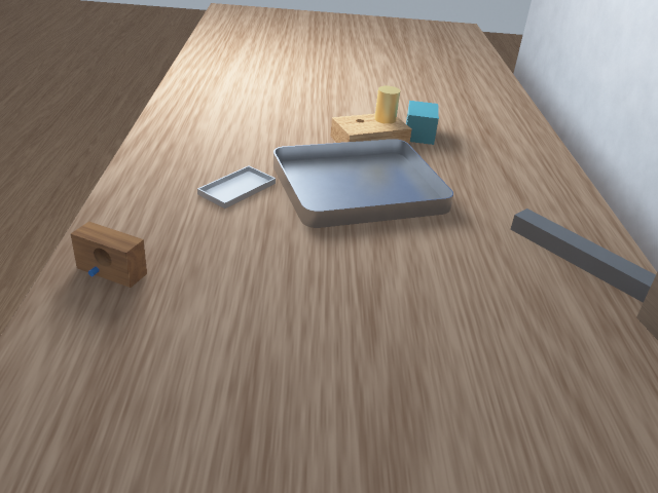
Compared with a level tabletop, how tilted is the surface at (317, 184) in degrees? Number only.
0
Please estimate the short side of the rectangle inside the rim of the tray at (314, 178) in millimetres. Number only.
198
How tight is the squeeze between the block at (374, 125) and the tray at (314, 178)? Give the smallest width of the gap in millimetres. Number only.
6
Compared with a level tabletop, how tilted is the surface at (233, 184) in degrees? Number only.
1
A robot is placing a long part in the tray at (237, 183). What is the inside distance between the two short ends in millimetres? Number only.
101
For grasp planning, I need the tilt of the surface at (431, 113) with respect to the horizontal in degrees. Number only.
2
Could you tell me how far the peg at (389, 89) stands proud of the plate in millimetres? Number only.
54
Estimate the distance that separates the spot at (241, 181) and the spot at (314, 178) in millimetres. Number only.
112
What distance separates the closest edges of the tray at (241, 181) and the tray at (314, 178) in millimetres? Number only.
9
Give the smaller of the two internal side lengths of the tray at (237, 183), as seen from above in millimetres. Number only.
53
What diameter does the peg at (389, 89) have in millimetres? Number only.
38
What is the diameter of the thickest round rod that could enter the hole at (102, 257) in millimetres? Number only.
25
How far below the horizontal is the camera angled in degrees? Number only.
34
